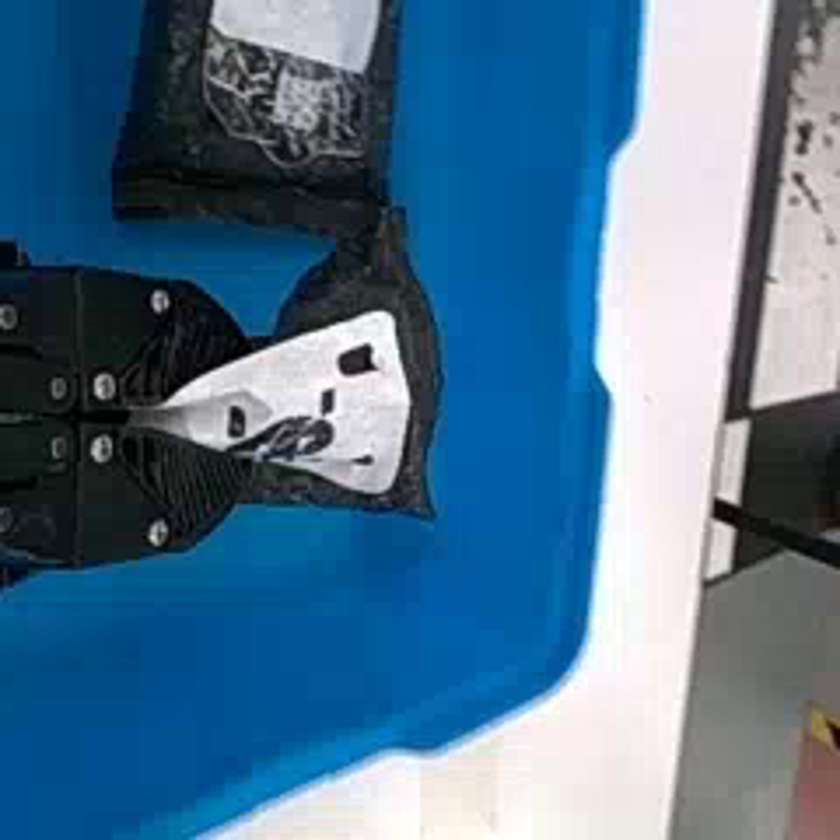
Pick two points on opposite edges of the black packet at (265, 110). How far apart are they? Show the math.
Actual size: about 7.7 cm
Edge pixels: (132, 101), (391, 120)
Size in the image = sqrt((391 - 132)^2 + (120 - 101)^2) = 260 px
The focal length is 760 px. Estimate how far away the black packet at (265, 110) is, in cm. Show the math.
Depth = focal length * actual size / size in the image = 760 * 7.7 / 260 = 22.5 cm
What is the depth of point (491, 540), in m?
0.304
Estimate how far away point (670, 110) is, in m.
0.360
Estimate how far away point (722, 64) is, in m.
0.375
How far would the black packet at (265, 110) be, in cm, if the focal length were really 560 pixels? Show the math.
Depth = focal length * actual size / size in the image = 560 * 7.7 / 260 = 16.6 cm
